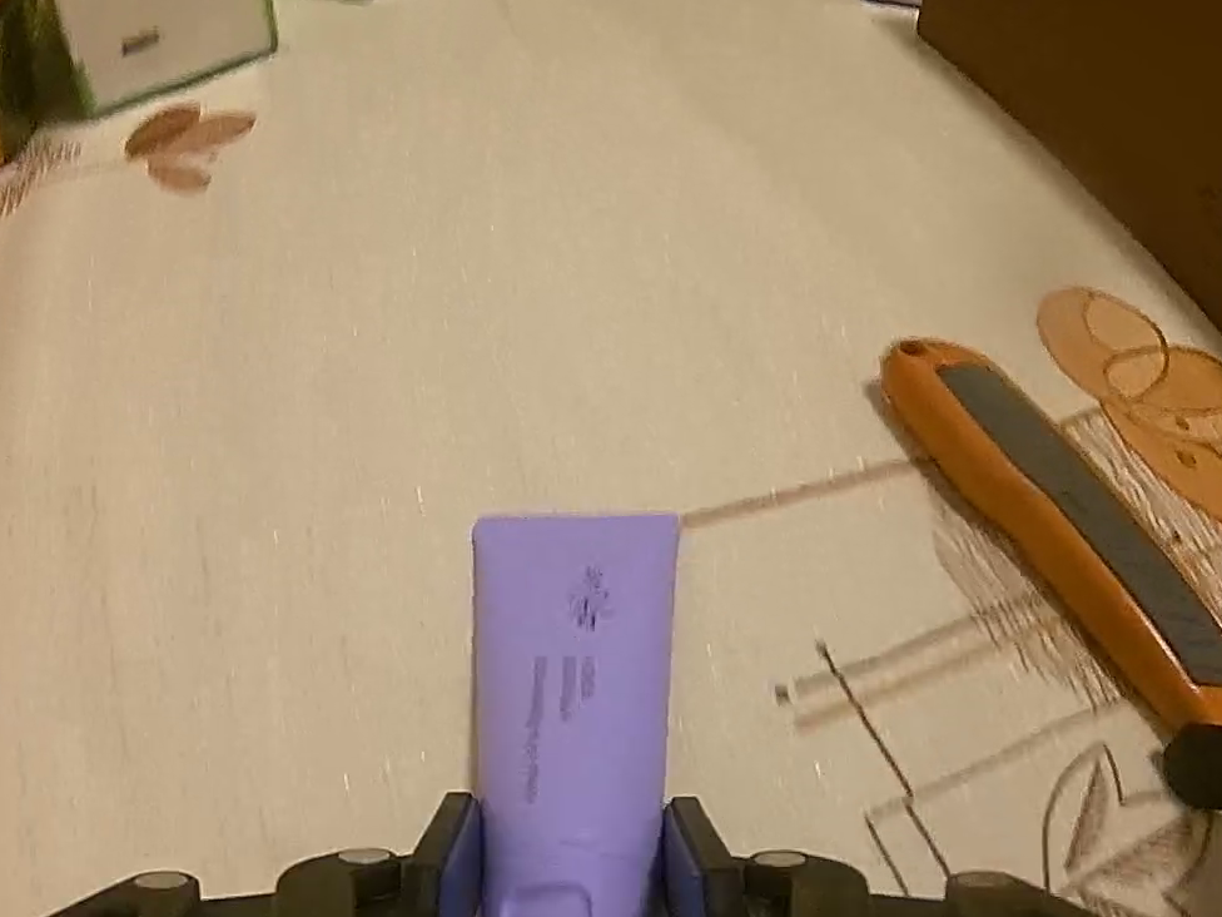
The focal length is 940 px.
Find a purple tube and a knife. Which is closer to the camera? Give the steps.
Purple tube: pixel (576, 698), depth ≈ 15.8 cm
Knife: pixel (1064, 523), depth ≈ 19.4 cm
Comparison: 15.8 < 19.4
Closer: purple tube
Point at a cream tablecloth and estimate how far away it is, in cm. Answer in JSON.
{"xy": [225, 497], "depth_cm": 21.8}
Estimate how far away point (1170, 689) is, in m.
0.17
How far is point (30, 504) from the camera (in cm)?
21.7
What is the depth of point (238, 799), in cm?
17.4
